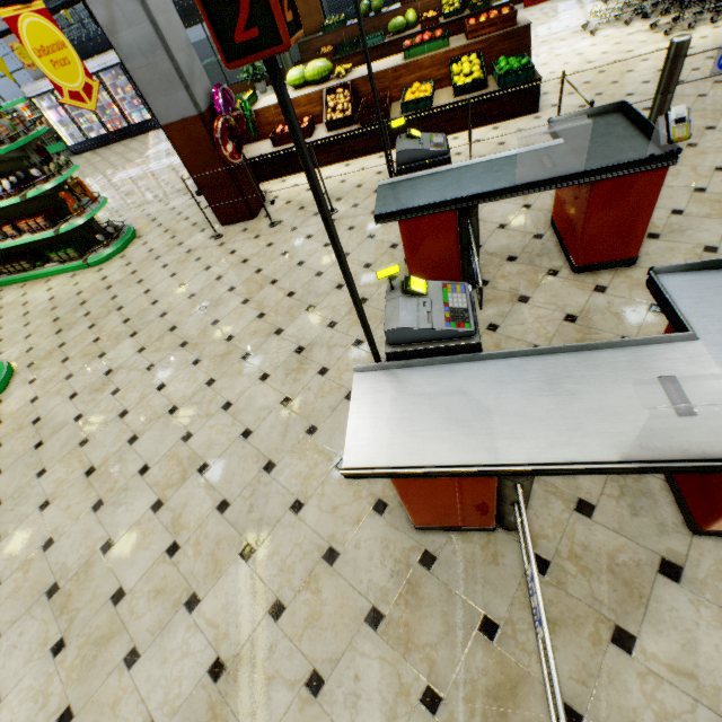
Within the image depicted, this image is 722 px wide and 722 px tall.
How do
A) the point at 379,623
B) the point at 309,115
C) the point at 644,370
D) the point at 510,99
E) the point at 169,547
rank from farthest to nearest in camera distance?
the point at 309,115, the point at 510,99, the point at 169,547, the point at 379,623, the point at 644,370

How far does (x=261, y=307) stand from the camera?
14.3 feet

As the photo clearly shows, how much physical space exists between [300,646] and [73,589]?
74.3 inches

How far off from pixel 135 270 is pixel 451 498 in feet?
20.7

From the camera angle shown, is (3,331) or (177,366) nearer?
(177,366)

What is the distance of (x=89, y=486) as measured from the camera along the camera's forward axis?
129 inches

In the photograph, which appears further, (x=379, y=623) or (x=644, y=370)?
(x=379, y=623)

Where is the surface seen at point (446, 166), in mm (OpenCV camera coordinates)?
(767, -1752, 3250)

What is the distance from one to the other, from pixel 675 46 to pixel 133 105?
15811mm

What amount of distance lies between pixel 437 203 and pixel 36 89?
17500 millimetres

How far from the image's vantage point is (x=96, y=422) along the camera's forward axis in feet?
12.5

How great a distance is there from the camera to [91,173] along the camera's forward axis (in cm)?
1159

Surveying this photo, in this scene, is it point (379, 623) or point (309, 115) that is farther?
point (309, 115)

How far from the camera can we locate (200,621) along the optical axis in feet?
7.62

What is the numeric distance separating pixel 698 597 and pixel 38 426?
5740 mm

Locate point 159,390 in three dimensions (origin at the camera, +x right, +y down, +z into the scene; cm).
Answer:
(-216, 32, 388)

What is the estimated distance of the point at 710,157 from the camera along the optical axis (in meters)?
3.93

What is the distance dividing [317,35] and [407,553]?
14.3m

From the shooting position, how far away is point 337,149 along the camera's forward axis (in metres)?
6.46

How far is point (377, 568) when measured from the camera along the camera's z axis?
225 centimetres

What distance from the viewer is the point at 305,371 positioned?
349 centimetres

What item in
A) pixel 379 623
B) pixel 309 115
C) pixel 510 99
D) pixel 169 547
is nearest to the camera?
pixel 379 623

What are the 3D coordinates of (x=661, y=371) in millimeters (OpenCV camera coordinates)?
(1296, 46, 1556)
